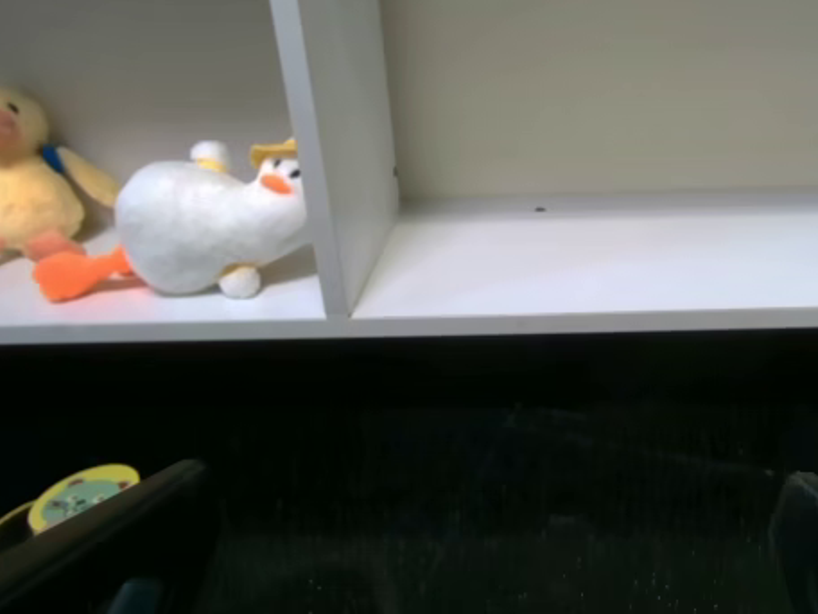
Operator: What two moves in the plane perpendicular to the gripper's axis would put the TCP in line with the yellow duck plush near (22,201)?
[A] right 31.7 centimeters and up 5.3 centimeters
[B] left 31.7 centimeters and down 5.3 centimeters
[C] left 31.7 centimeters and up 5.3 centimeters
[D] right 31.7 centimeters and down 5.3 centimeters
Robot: B
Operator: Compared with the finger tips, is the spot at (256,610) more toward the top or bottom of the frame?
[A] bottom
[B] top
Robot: A
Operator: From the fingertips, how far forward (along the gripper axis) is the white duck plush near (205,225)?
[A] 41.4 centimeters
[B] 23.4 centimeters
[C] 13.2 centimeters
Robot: B
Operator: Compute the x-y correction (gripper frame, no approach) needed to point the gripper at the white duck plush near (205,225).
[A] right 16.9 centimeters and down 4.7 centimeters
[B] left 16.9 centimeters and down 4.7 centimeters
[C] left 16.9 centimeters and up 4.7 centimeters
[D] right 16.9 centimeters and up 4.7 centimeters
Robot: B
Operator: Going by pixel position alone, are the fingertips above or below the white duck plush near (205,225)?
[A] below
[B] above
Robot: A
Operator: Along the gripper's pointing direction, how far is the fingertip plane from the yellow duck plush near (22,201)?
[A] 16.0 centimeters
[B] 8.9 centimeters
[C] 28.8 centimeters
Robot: C
